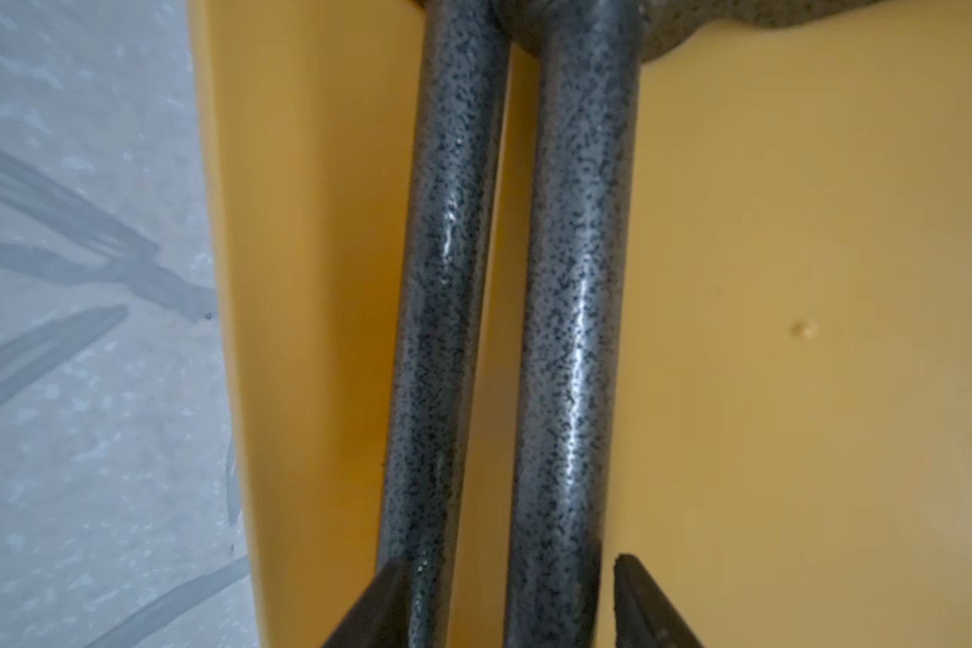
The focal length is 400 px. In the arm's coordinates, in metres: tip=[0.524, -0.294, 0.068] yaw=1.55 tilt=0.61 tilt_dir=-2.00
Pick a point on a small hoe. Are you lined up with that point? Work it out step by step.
Small hoe: pixel (566, 306)
Spot straight below the gripper: (512, 576)
Error right in the image ≈ 0.011 m
Error up in the image ≈ 0.061 m
Image right, in the arm's axes = (cos(yaw), sin(yaw)) = (cos(1.55), sin(1.55)) = (0.021, 1.000)
Image up, in the arm's axes = (-sin(yaw), cos(yaw)) = (-1.000, 0.021)
Move = error right × image right + error up × image up = 0.011 × (0.021, 1.000) + 0.061 × (-1.000, 0.021) = (-0.061, 0.012) m
Target = tip + move = (0.524, -0.294) + (-0.061, 0.012) = (0.463, -0.282) m
Distance to move = √((-0.061)² + 0.012²) = 0.062 m
Lined up (within 0.02 m)? 0.062 ≥ 0.02, so no
